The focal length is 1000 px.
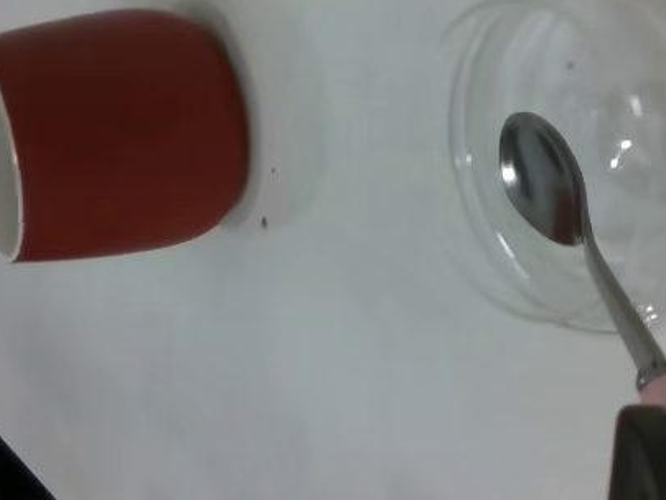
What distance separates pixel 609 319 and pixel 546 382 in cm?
3.2

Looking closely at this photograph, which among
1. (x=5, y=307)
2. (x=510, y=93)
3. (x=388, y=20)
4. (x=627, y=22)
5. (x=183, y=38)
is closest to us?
(x=627, y=22)

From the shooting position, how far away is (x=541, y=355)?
0.891 feet

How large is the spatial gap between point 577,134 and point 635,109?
1.8 cm

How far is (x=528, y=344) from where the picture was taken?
0.28 meters

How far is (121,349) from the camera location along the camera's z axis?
563mm

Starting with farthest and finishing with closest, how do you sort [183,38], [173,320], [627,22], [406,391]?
[173,320], [183,38], [406,391], [627,22]

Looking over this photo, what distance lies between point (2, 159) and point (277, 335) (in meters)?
0.12

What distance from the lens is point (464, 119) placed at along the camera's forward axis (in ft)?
0.90

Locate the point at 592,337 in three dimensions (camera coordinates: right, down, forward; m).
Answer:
(0.065, 0.022, 0.254)

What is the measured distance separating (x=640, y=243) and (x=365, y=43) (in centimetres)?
11.3

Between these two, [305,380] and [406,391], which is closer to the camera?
[406,391]

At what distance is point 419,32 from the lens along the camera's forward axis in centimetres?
28.3

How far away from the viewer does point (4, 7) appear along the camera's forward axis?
0.60 metres

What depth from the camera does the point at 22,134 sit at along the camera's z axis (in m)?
0.32

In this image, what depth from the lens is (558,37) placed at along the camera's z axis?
0.24 m

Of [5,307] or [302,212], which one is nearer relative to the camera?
[302,212]

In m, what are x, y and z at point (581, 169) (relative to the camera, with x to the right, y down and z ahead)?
(0.060, -0.020, 0.244)

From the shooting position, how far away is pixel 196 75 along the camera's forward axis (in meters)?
0.36

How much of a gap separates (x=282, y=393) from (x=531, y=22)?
0.685ft

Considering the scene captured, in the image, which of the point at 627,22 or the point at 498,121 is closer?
the point at 627,22

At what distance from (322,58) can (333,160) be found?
0.112 ft

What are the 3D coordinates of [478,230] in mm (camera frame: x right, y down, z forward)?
(41, -6, 281)
